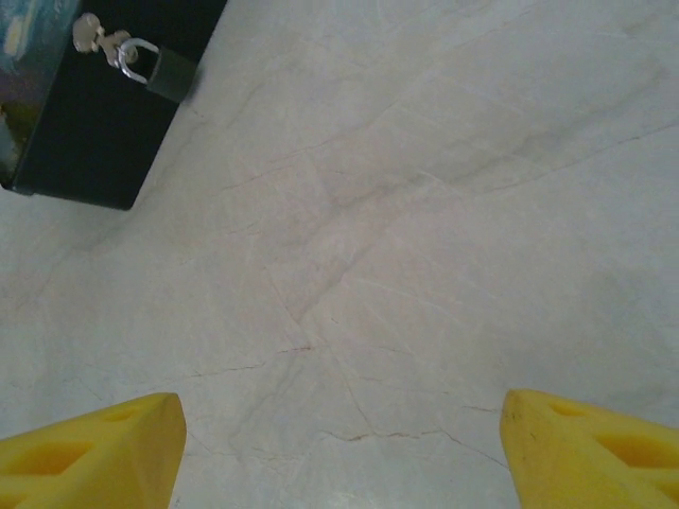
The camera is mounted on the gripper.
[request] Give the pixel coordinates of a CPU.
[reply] not in the image
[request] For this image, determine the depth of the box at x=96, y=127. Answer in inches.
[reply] 12 inches
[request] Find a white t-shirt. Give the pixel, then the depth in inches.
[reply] no white t-shirt in this image
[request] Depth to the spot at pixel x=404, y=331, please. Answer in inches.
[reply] 8 inches
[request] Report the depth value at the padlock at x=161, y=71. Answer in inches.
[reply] 11 inches
